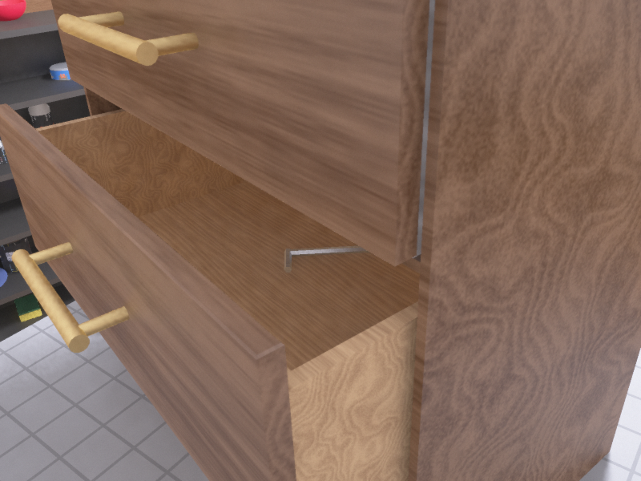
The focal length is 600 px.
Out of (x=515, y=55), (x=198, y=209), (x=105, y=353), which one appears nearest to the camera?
(x=515, y=55)

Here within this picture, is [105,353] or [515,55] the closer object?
[515,55]

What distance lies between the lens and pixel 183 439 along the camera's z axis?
0.33 meters

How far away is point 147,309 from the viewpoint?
0.977ft

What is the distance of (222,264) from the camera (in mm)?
500

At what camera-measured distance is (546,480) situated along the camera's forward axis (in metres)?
0.42

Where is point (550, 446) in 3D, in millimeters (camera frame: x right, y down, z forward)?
(156, 140, 404)

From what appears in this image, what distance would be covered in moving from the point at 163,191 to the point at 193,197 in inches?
1.35

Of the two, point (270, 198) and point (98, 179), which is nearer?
point (98, 179)

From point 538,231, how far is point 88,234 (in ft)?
0.81

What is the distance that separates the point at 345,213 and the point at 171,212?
1.232ft

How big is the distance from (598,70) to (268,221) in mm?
355

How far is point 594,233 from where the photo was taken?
12.51 inches

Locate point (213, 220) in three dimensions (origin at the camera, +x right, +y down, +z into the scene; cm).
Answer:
(-10.2, -2.0, 57.1)

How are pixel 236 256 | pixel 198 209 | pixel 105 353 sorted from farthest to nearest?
pixel 105 353, pixel 198 209, pixel 236 256

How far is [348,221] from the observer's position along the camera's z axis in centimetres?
24.8

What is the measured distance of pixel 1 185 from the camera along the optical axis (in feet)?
5.80

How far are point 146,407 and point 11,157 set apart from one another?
254 millimetres

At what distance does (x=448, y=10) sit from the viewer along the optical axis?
18.7 cm

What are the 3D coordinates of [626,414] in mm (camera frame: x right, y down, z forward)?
(274, 156, 536)

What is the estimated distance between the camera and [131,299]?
31.9 centimetres

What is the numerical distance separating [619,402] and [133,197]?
457 mm

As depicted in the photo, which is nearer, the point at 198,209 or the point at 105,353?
the point at 198,209
